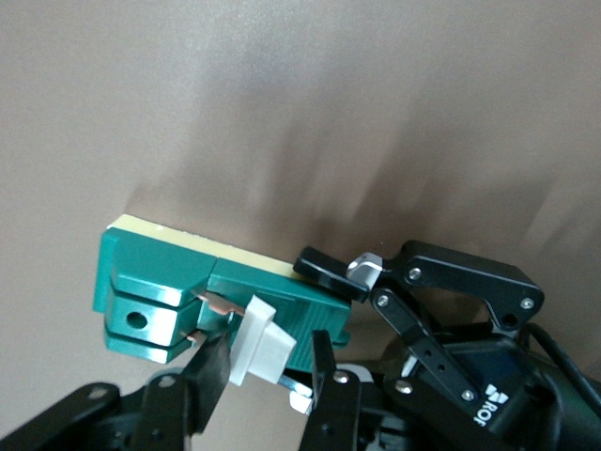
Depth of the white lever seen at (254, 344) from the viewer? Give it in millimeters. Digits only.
154
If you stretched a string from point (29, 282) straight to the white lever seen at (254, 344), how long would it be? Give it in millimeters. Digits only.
135
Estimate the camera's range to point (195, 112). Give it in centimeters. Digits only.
16.4
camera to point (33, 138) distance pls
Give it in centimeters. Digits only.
16.8
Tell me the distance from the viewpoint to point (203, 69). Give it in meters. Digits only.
0.158
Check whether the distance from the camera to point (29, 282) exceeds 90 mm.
yes
